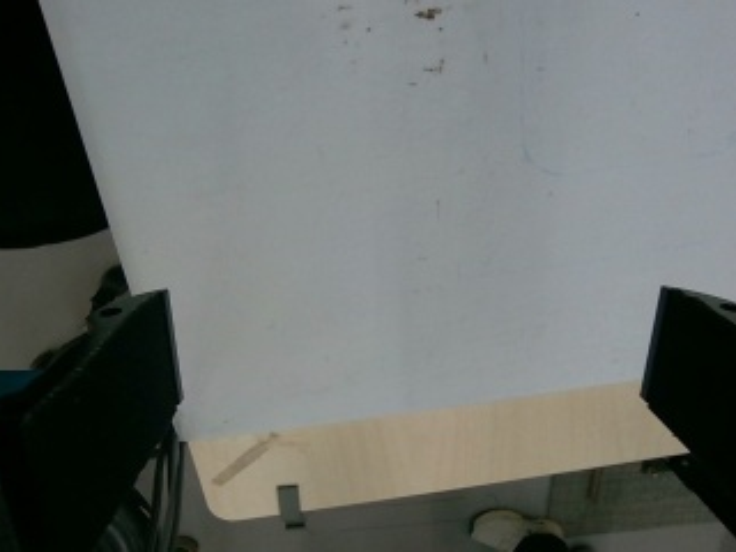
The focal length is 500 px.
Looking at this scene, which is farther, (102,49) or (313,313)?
(313,313)

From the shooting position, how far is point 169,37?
31.1 centimetres

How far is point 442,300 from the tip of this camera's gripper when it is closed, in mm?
295

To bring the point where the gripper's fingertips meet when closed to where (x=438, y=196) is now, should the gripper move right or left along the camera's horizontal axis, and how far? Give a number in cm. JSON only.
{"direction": "right", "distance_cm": 4.5}

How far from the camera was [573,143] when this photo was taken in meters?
0.364

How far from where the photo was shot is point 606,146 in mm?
367

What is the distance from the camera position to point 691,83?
1.172 feet

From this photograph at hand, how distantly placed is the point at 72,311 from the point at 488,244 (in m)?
1.002

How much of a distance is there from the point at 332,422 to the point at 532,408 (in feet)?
0.620

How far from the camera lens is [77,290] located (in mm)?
1046

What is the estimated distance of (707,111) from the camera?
36.7 centimetres

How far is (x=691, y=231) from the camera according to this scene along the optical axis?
40.4 cm

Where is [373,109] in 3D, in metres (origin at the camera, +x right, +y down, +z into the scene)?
(0.004, -0.113, 0.339)

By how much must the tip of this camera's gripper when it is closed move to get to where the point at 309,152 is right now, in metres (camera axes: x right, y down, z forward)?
(-0.047, -0.092, 0.233)

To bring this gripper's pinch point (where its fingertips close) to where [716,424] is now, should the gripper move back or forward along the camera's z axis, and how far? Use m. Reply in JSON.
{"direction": "back", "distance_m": 0.028}

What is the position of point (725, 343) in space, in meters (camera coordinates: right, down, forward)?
(0.058, 0.011, 0.082)

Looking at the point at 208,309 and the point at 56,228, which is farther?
the point at 56,228

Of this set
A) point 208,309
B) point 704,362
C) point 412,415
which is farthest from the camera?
point 412,415

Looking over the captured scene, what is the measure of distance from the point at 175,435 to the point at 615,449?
0.422 meters

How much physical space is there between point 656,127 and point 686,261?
0.119 m

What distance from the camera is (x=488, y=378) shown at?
43.7 centimetres

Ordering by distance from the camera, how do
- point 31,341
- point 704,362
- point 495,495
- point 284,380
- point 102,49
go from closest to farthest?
point 704,362
point 102,49
point 284,380
point 31,341
point 495,495

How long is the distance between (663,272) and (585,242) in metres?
0.079

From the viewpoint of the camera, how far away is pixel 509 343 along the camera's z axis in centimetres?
42.6

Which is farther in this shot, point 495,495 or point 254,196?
point 495,495

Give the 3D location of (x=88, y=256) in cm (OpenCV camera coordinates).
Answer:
(-58.2, -4.1, 102.3)

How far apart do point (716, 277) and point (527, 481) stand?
3.783 feet
